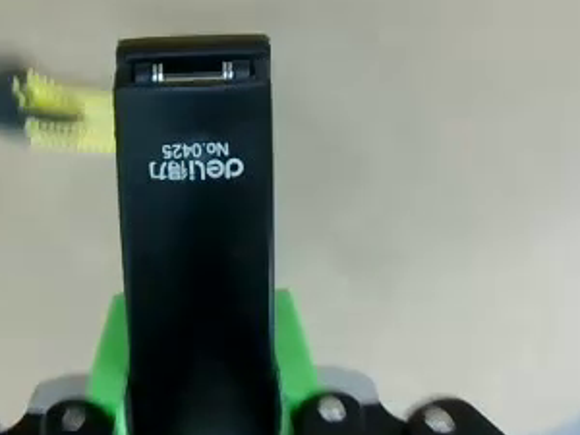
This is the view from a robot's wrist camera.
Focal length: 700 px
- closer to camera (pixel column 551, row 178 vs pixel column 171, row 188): pixel column 171, row 188
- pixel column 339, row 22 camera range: 36.7 cm
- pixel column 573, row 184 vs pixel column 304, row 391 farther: pixel column 573, row 184
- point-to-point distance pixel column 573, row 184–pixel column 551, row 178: 2.1 cm
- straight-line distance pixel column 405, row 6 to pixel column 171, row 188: 28.9 cm
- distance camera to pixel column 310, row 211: 41.1 cm
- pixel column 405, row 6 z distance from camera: 37.2 cm
